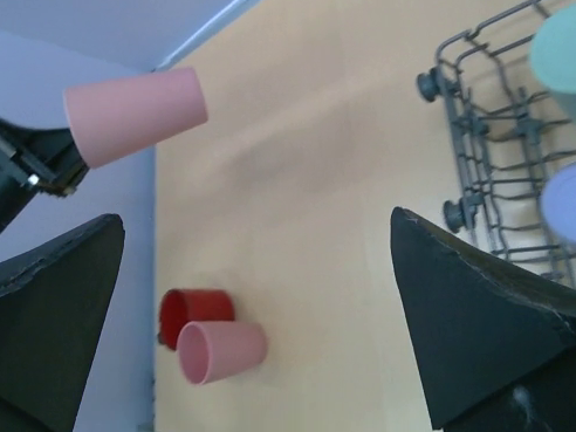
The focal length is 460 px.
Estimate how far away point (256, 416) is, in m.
0.638
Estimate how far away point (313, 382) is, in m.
0.575
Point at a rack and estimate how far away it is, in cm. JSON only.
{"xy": [512, 137], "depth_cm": 43.6}
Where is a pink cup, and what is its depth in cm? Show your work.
Location: (216, 350)
Edges: (180, 357), (265, 336)
Span in the image = √((265 − 180)² + (357 − 336)²) = 88 px
Actual span ≈ 11.8 cm
Distance from the camera = focal length × actual span ÷ span in the image = 460 × 11.8 ÷ 88 = 61.7 cm
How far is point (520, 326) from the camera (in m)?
0.067
